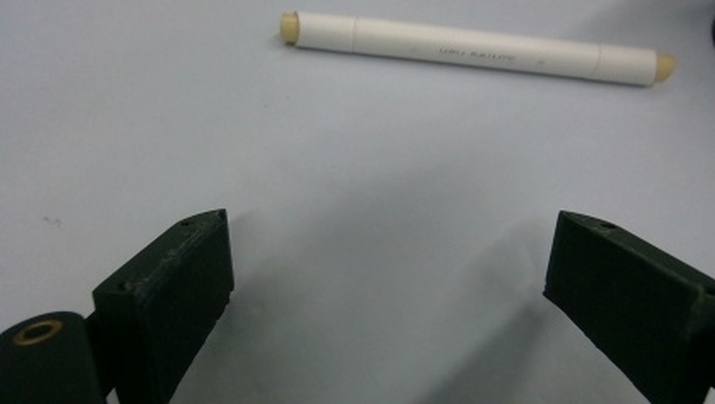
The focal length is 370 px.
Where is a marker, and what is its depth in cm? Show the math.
Position in the image: (471, 47)
Edge pixels: (281, 27), (672, 70)
Apparent size = sqrt((672 - 281)**2 + (70 - 27)**2) = 393 px
Real size ~ 14.7 cm
Distance = focal length * real size / apparent size = 370 * 14.7 / 393 = 13.8 cm
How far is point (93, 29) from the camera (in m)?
0.152
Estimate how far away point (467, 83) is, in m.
0.142
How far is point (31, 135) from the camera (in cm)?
12.8
